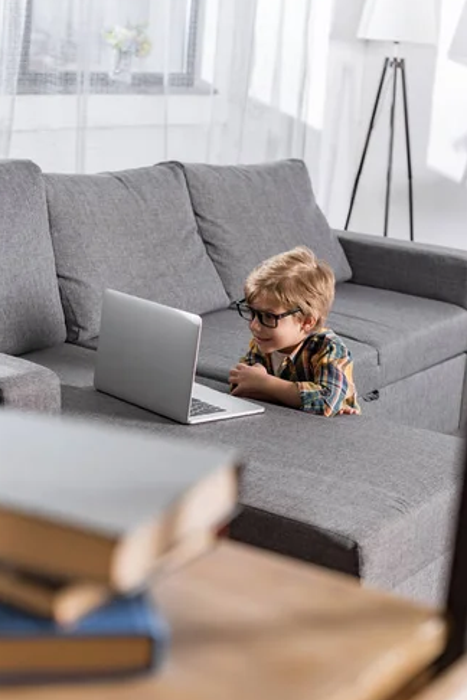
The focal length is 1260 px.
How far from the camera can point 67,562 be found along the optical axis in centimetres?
61

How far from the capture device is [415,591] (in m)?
2.31

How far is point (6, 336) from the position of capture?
2934 mm

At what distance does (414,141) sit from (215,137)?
4.73 ft

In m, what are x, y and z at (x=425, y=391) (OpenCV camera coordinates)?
(0.58, 0.12, 3.79)

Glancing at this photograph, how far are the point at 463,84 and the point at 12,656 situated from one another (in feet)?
18.1

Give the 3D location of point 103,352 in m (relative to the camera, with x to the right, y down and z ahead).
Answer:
(-0.28, 0.00, 2.72)

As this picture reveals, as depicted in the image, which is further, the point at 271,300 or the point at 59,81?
the point at 59,81

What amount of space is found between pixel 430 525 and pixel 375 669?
1.66 m

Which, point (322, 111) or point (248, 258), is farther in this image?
point (322, 111)

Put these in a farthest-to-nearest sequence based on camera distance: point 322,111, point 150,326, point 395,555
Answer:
1. point 322,111
2. point 150,326
3. point 395,555

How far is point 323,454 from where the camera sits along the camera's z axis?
245 cm

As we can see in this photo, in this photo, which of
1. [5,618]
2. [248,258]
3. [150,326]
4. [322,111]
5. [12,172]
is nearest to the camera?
[5,618]

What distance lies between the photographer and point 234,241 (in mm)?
3767

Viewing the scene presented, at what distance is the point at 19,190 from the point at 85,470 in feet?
8.06

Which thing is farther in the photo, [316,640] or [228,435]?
[228,435]

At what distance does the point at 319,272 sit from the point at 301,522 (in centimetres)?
79

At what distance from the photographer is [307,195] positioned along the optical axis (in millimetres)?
4255

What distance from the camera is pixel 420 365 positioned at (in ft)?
12.3

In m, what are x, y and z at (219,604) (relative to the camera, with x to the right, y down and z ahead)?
(-0.01, 0.14, 0.71)

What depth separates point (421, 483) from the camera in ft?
7.74

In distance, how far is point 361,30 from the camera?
5.34 m

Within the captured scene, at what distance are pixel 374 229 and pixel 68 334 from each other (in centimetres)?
318
